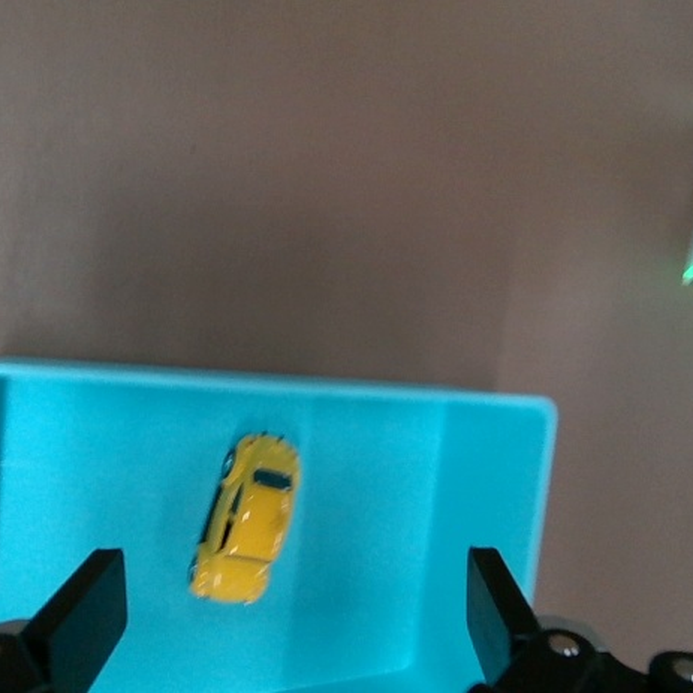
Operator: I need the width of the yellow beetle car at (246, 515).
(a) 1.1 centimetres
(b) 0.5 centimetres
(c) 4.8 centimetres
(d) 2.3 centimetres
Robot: c
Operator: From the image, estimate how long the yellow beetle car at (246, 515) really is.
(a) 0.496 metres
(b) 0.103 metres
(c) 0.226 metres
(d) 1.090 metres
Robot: b
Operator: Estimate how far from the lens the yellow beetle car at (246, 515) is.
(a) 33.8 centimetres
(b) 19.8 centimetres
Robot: a
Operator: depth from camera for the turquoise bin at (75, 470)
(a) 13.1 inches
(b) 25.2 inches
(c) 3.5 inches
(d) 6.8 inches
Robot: a
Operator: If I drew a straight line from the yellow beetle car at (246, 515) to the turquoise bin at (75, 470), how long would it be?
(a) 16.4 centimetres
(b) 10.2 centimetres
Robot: b
